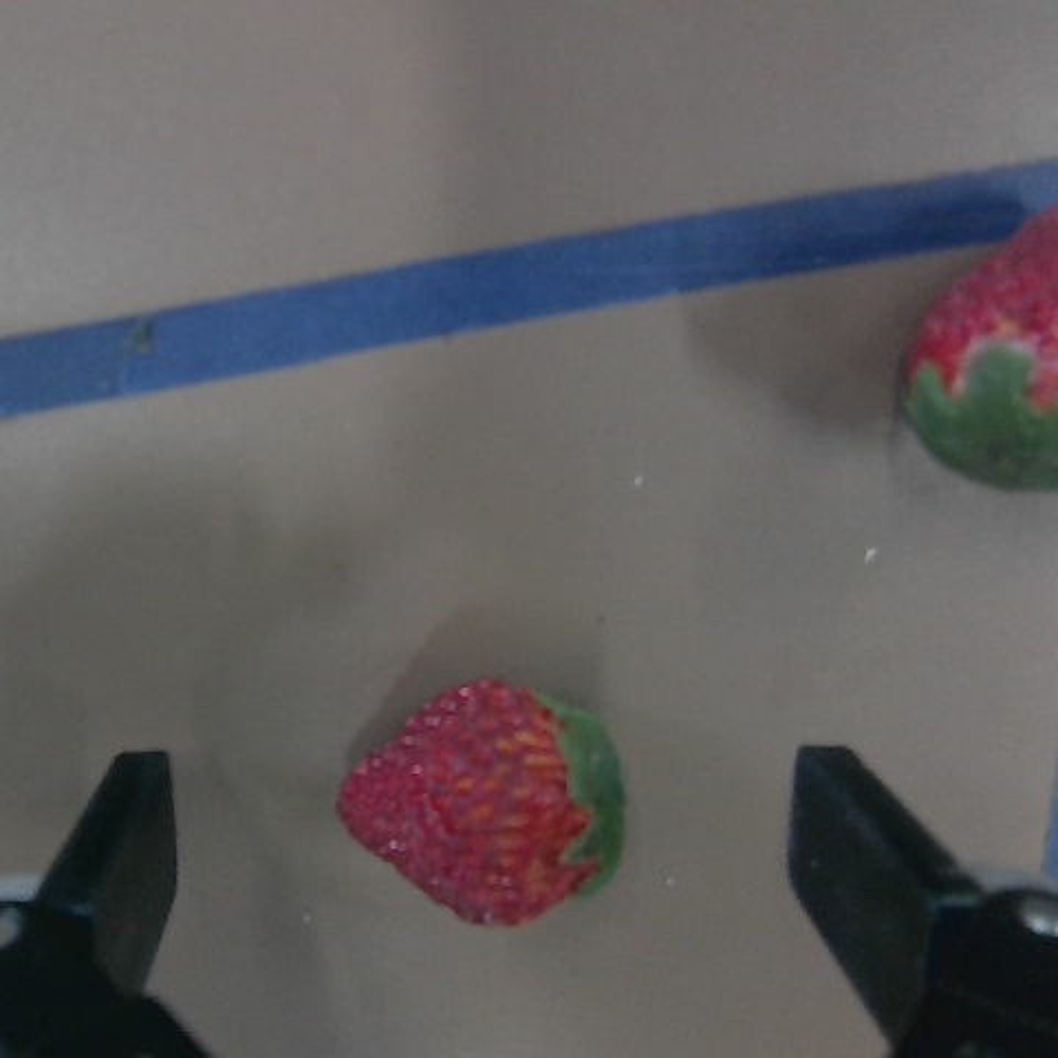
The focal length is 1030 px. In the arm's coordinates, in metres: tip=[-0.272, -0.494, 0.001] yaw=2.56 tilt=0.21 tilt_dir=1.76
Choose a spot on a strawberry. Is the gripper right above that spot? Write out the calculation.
Strawberry: pixel (492, 803)
Spot straight below the gripper: (480, 776)
Error right in the image ≈ -0.003 m
Error up in the image ≈ 0.014 m, ignoring height (the point only appears below the landing spot because of the viewpoint)
Image right, in the arm's axes = (cos(yaw), sin(yaw)) = (cos(2.56), sin(2.56)) = (-0.836, 0.549)
Image up, in the arm's axes = (-sin(yaw), cos(yaw)) = (-0.549, -0.836)
Move = error right · image right + error up · image up = -0.003 · (-0.836, 0.549) + 0.014 · (-0.549, -0.836) = (-0.005, -0.013) m
New position = tip + move = (-0.272, -0.494) + (-0.005, -0.013) = (-0.277, -0.507) m
Length of the move = √((-0.005)² + (-0.013)²) = 0.014 m
Lined up (within 0.02 m)? 0.014 < 0.02, so yes
